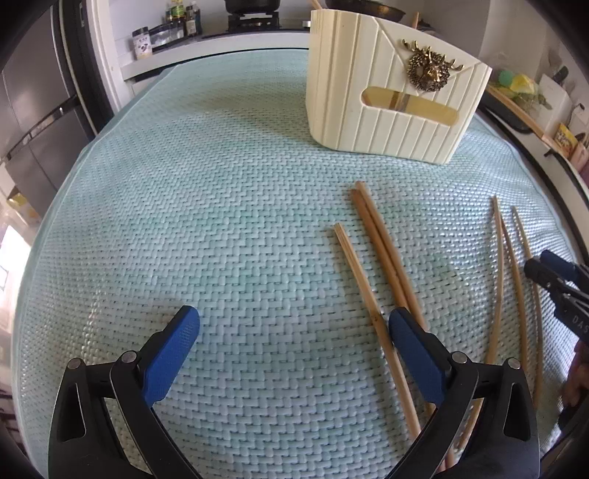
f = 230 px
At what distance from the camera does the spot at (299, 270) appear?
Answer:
I'd estimate 5.1 inches.
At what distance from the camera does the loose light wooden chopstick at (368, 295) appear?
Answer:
I'd estimate 4.8 inches.
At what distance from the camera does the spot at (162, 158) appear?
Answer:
I'd estimate 7.4 inches.
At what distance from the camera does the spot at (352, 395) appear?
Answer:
I'd estimate 3.7 inches.
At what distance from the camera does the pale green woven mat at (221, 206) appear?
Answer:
I'd estimate 6.1 inches.
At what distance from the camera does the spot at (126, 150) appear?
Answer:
I'd estimate 8.0 inches.
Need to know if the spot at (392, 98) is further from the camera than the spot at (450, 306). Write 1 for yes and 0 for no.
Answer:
1
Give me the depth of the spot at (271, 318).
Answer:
The spot at (271, 318) sits about 4.5 inches away.
